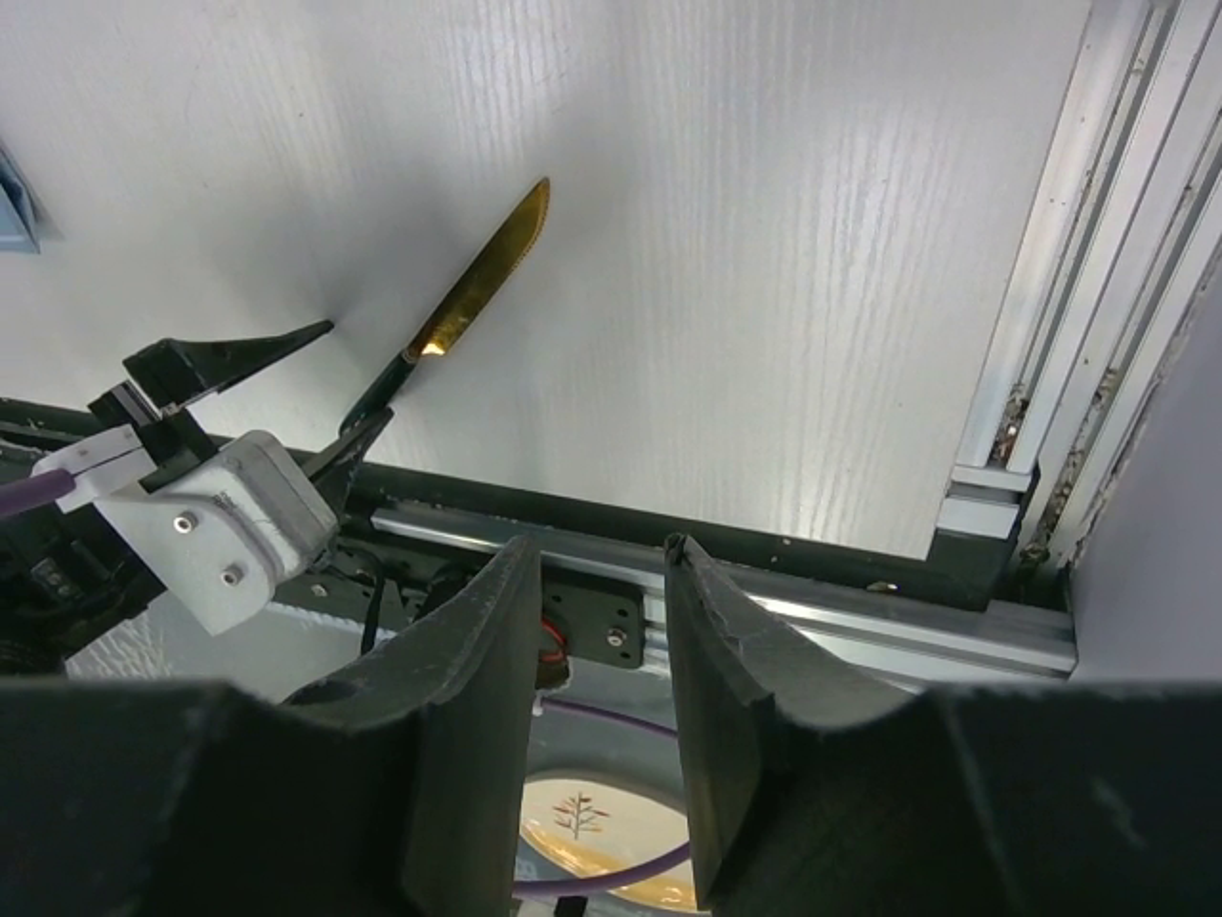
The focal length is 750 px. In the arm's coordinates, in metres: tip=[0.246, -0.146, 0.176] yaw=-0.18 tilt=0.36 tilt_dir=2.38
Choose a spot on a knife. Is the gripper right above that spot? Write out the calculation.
Knife: at (510, 243)
Going straight down, the gripper lands at: (738, 227)
Error right in the picture ≈ -0.090 m
Error up in the picture ≈ -0.017 m
Picture right, in the arm's axes = (cos(yaw), sin(yaw)) = (cos(-0.18), sin(-0.18)) = (0.984, -0.179)
Picture up, in the arm's axes = (-sin(yaw), cos(yaw)) = (0.179, 0.984)
Move = error right × picture right + error up × picture up = -0.090 × (0.984, -0.179) + (-0.017) × (0.179, 0.984) = (-0.092, -0.001) m
Goal = tip + move = (0.246, -0.146) + (-0.092, -0.001) = (0.154, -0.147) m
Length of the move = √((-0.092)² + (-0.001)²) = 0.092 m
Lined up (within 0.02 m)? 0.092 ≥ 0.02, so no
